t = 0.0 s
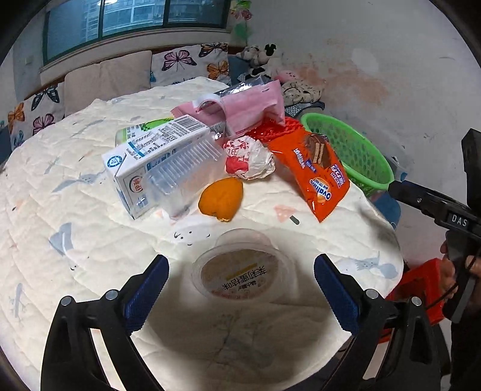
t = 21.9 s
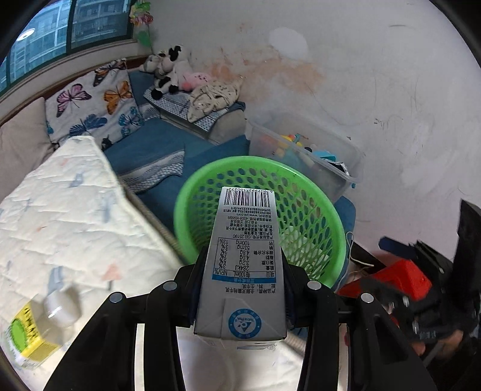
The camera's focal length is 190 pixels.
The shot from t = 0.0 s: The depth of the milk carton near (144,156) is 0.137 meters.
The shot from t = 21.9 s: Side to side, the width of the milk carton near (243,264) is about 0.042 meters.
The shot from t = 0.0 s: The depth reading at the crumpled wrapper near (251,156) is 0.187 meters.
